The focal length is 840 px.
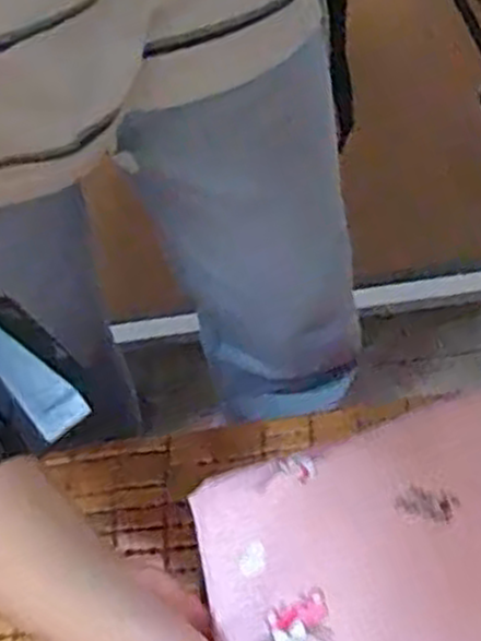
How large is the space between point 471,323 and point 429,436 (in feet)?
2.601

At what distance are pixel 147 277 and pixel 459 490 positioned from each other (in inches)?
21.17

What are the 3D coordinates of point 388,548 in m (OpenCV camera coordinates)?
(0.059, 0.090, 0.322)

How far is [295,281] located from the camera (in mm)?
623

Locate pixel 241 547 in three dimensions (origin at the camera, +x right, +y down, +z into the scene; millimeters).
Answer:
(1, 97, 354)

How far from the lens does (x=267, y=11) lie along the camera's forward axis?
0.484 metres

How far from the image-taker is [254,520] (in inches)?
14.05

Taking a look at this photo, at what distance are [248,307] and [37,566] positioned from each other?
357 millimetres

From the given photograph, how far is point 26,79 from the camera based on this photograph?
43.7cm

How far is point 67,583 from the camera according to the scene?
1.087 feet

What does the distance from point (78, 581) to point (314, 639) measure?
95mm

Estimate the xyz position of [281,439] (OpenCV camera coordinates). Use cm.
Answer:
(2.8, 8.0, 55.7)

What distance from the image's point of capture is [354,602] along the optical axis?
1.045 feet

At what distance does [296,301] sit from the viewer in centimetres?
64.5

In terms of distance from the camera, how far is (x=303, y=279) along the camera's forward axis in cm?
62.4

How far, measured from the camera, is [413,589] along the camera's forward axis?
1.015ft
